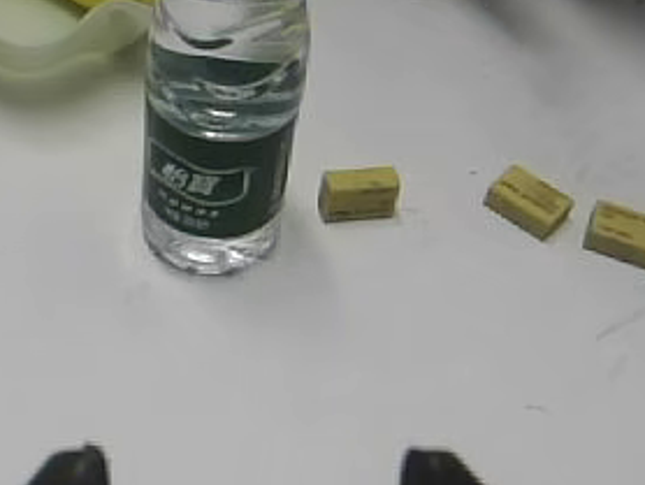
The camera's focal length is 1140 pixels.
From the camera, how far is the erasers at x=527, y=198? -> The camera is 50.3 centimetres from the erasers at x=527, y=198.
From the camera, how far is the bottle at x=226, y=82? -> The camera is 39.0 centimetres from the bottle at x=226, y=82.
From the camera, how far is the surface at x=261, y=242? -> The camera is 46.2 centimetres from the surface at x=261, y=242.
